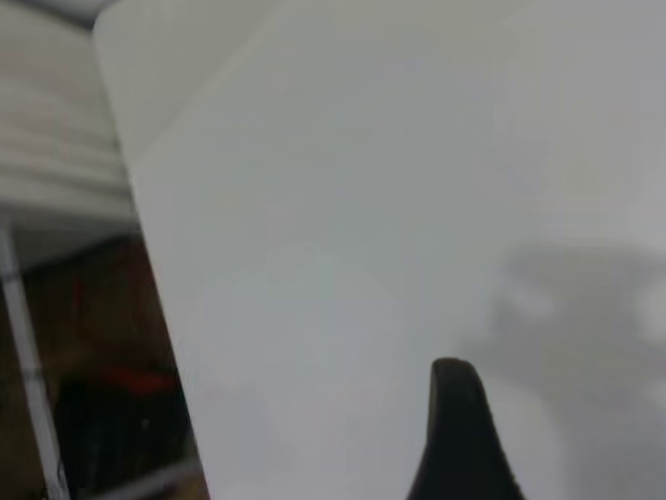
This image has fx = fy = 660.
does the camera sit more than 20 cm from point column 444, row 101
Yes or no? yes
